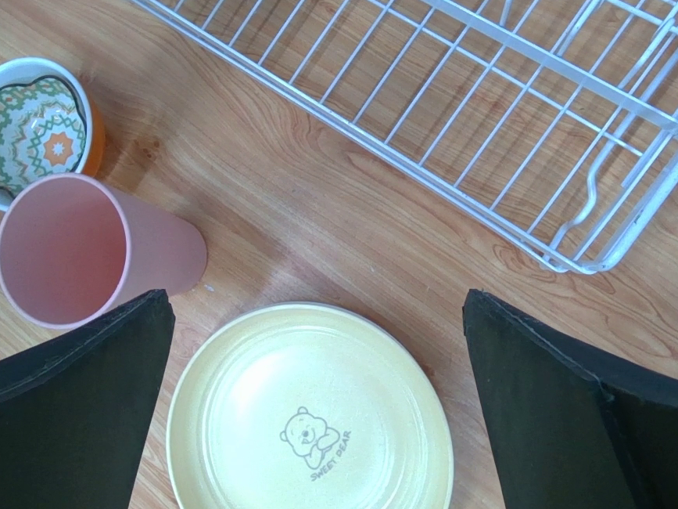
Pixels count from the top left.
Measured from the camera, the small white patterned bowl @ (30, 128) is 402 mm away.
The distance between the lens and the pink tumbler @ (66, 252) is 319 mm.
The depth of the cream-yellow plate @ (312, 421) is 362 mm.
The actual distance between the cream-yellow plate @ (312, 421) and the pink tumbler @ (66, 252) is close to 203 mm.
